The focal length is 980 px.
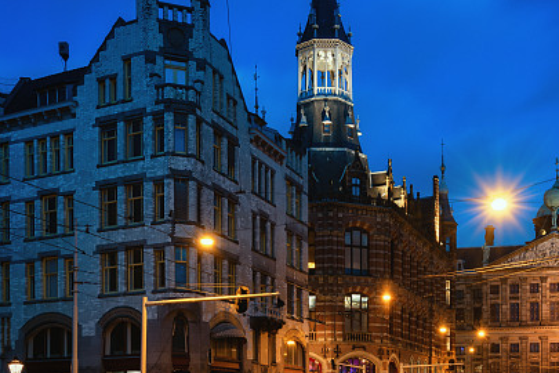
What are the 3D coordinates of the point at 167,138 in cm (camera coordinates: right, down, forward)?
(-557, -237, 4950)

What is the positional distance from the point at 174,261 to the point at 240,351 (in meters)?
7.65

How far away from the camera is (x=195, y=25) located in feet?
172

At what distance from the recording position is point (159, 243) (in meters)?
48.9

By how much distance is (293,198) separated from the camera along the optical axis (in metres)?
64.5

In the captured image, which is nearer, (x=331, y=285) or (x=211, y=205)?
(x=211, y=205)

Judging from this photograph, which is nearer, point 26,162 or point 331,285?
point 26,162

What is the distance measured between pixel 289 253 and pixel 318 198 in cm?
1507

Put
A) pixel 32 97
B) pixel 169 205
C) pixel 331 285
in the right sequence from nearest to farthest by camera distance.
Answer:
pixel 169 205 → pixel 32 97 → pixel 331 285

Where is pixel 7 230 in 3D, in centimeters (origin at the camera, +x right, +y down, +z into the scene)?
(-1501, 242, 5513)

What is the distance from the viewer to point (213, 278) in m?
51.1

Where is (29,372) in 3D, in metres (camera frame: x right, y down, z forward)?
(-13.26, 9.88, 52.73)

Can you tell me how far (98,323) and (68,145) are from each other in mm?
9909

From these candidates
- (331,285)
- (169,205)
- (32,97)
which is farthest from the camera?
(331,285)

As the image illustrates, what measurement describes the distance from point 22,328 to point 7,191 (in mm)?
7730

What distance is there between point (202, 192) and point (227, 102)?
255 inches

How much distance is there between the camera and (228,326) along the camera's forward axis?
169ft

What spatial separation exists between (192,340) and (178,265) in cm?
378

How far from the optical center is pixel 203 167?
50724 mm

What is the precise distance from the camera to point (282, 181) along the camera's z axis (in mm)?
62309

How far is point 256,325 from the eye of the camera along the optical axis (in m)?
54.3

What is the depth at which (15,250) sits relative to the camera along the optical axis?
54.3m

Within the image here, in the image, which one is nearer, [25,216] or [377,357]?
[25,216]
